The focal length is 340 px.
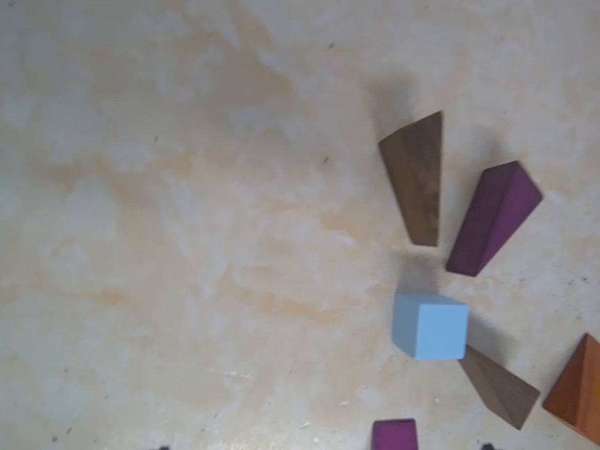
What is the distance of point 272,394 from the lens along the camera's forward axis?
18.9cm

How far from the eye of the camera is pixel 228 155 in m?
0.186

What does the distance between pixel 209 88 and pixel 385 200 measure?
4.32 inches

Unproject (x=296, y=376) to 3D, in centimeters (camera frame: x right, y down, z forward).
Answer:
(-0.2, 8.4, 19.1)

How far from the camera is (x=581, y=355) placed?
0.220 meters

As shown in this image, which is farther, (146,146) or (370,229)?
(370,229)

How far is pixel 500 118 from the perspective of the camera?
0.214 m

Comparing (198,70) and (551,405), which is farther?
(551,405)

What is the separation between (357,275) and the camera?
0.198m

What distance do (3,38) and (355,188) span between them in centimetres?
17.6

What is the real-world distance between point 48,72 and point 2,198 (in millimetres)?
59

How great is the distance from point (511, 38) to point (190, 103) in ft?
0.628

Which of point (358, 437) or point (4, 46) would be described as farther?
point (358, 437)

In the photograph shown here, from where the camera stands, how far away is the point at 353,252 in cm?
19.7

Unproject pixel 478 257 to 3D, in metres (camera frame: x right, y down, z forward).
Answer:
(0.098, 0.018, 0.183)

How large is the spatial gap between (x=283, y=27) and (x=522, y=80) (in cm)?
14.8

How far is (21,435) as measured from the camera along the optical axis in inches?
6.59

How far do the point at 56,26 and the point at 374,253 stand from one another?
18.6 cm

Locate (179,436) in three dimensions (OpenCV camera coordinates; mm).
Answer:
(-66, 110, 180)

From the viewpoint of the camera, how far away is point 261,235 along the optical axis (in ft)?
0.618

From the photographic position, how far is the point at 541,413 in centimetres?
22.1
